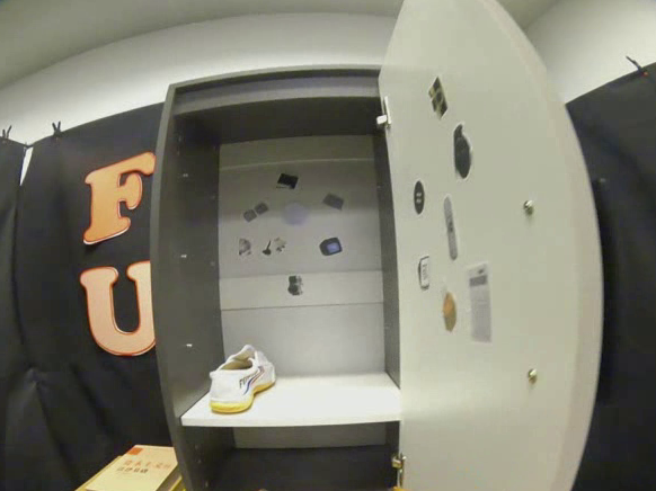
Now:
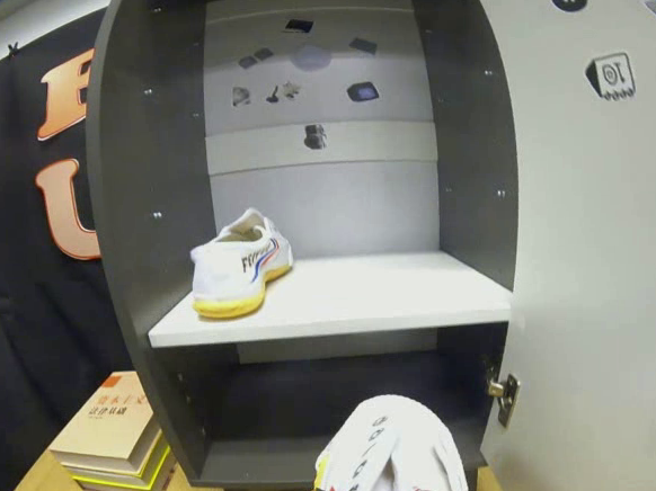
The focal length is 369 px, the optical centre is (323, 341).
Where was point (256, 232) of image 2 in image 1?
[249, 362]
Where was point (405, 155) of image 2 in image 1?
[359, 300]
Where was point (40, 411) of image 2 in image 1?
[61, 468]
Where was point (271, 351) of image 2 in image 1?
[255, 439]
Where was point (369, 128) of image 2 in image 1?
[334, 278]
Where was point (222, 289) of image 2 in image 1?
[227, 396]
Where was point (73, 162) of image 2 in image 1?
[113, 271]
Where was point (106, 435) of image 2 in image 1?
[131, 484]
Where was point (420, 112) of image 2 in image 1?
[373, 262]
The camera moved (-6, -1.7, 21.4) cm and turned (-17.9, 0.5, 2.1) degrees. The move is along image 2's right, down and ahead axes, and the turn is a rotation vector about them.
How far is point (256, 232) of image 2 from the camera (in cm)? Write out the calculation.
Match in image 1: (249, 362)
Lens distortion: too large to triangulate
Depth ≈ 34.8 cm
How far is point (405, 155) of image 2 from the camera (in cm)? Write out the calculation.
Match in image 1: (359, 300)
Lens distortion: too large to triangulate
Depth ≈ 46.3 cm
